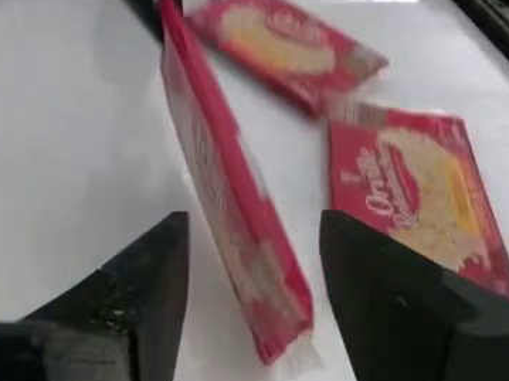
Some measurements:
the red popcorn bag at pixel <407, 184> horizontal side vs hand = right
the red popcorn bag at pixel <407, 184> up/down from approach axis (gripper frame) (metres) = down: 0.068
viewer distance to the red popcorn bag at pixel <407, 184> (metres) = 0.292
